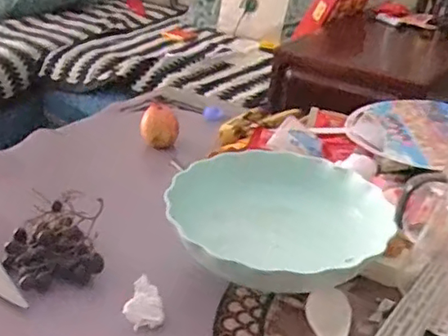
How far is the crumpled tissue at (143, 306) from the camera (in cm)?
55.9
